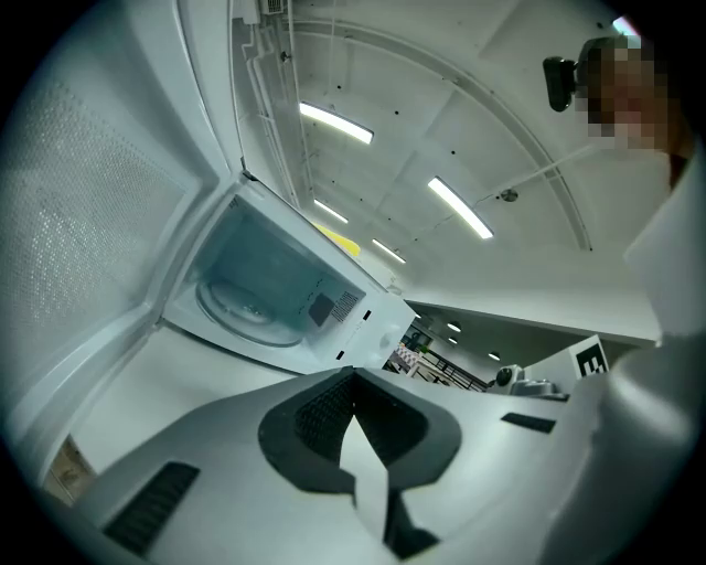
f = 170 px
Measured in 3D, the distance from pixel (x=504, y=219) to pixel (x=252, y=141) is 4.72 metres.
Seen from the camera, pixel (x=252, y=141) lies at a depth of 2.24 metres.
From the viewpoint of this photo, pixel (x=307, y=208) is 5.17 metres away.
